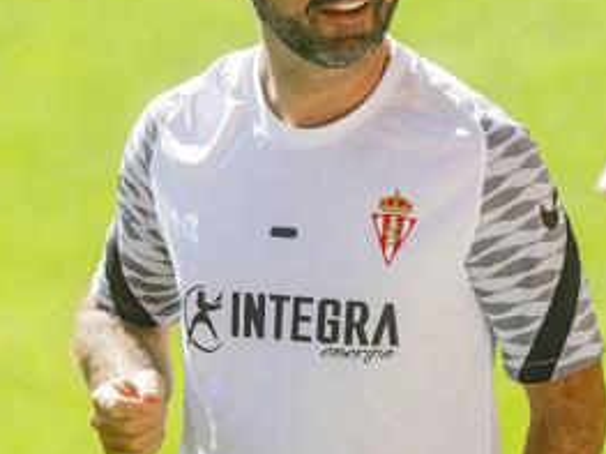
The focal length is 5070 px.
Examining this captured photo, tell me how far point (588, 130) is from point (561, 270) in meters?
19.7

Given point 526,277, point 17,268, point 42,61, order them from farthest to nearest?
1. point 42,61
2. point 17,268
3. point 526,277

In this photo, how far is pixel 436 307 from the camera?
9802 millimetres

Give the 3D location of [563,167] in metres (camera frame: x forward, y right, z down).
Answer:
(28.41, 1.46, -0.34)

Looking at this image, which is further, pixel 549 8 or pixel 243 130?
pixel 549 8

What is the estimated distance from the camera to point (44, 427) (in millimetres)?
22453

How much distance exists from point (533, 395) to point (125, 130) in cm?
2017

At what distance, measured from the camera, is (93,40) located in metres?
33.2

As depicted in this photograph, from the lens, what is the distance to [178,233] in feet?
33.5

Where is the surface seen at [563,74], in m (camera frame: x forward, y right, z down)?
(31.39, 1.61, -0.94)

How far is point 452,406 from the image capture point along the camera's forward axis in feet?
32.5

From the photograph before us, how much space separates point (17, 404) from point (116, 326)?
40.1 ft

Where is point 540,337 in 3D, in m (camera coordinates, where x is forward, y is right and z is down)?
(9.83, 0.46, 0.21)

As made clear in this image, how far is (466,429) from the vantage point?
9.96m

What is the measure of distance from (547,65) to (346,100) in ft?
71.4

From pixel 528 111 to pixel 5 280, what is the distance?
4846mm

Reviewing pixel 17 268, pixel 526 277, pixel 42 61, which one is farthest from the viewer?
pixel 42 61

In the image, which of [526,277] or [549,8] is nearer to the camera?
[526,277]

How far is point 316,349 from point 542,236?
0.50 m

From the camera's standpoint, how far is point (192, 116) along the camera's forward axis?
34.0 ft

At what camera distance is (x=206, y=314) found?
10026mm

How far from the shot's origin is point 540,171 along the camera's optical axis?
9839 millimetres

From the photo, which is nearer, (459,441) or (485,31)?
(459,441)
